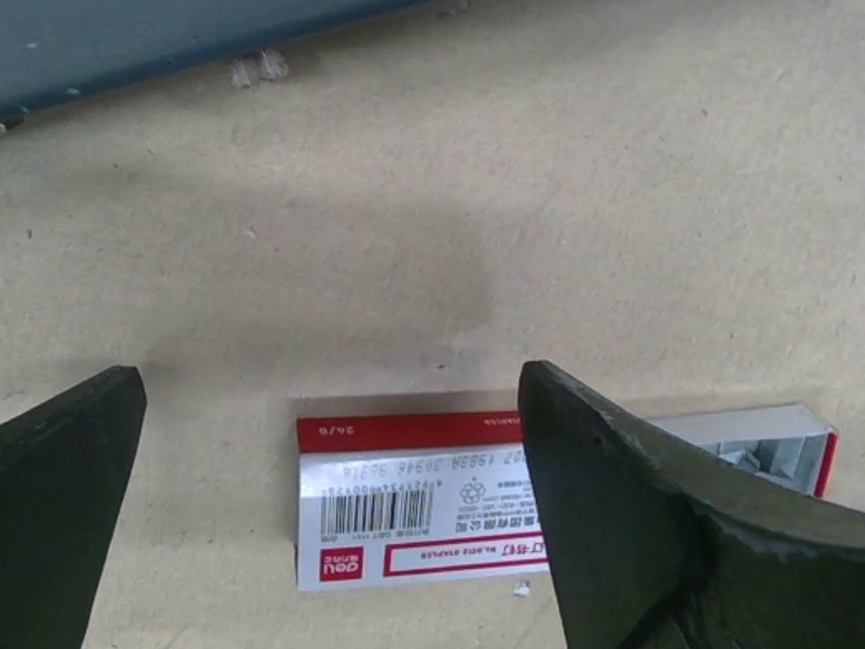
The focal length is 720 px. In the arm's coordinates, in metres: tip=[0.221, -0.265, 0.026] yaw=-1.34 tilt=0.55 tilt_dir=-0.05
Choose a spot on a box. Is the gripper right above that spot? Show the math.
Box: at (418, 515)
Spot straight below the gripper: (323, 347)
Offset right in the image ~ 0.020 m
Offset up in the image ~ -0.037 m
Image right, in the arm's axes = (cos(yaw), sin(yaw)) = (cos(-1.34), sin(-1.34)) = (0.229, -0.973)
Image up, in the arm's axes = (-sin(yaw), cos(yaw)) = (0.973, 0.229)
Move = offset right * image right + offset up * image up = 0.020 * (0.229, -0.973) + (-0.037) * (0.973, 0.229) = (-0.031, -0.028) m
Target = tip + move = (0.221, -0.265) + (-0.031, -0.028) = (0.190, -0.293) m
Length of the move = sqrt((-0.031)**2 + (-0.028)**2) = 0.042 m
Lined up (within 0.02 m)? 0.042 >= 0.02, so no
